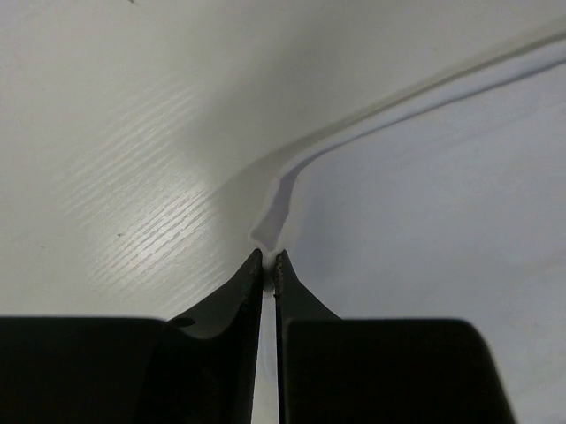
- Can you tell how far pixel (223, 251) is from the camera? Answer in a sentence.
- Pixel (223, 251) has a depth from the camera of 17.5 cm.
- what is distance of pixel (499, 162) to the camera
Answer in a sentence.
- The distance between the lens and pixel (499, 162) is 17.4 cm.
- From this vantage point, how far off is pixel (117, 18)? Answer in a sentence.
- The depth at pixel (117, 18) is 14.5 cm.
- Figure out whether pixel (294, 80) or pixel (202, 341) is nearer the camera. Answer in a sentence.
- For pixel (202, 341) versus pixel (294, 80), closer to the camera is pixel (202, 341).
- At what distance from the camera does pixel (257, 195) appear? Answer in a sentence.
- Pixel (257, 195) lies at roughly 16.9 cm from the camera.
